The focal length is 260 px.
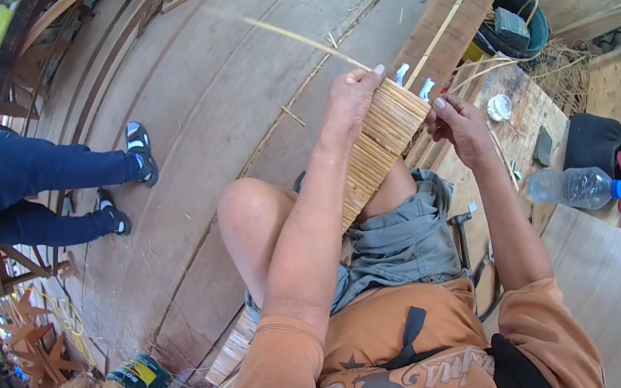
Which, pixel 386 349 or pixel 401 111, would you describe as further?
pixel 401 111

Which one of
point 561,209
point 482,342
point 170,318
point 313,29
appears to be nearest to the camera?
point 482,342

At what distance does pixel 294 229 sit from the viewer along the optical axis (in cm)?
28.6

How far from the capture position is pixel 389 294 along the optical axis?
0.335 m

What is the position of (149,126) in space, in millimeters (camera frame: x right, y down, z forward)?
(-666, -258, 878)

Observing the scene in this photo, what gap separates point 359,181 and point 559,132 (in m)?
0.600

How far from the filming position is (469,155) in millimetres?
305

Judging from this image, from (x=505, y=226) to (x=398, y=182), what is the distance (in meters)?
0.176

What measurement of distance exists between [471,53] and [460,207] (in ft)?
1.945

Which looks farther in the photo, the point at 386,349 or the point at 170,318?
the point at 170,318

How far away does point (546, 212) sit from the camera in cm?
44.6

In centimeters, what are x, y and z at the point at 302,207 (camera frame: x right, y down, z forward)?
(-1.0, 1.6, 29.5)

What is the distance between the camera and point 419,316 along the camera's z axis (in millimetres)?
282

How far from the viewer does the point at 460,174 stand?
18.98 inches

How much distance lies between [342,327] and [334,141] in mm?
245

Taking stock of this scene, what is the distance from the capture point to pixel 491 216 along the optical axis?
30.0 cm

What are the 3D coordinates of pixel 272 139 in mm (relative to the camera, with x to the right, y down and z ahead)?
(-128, -178, 829)

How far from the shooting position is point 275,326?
9.62 inches

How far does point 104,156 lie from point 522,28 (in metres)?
1.314

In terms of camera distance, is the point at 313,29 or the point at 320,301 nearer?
the point at 320,301

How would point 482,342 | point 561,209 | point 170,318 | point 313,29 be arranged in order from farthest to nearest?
point 170,318, point 313,29, point 561,209, point 482,342

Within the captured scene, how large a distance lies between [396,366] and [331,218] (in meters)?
0.197

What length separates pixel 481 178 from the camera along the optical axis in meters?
0.303
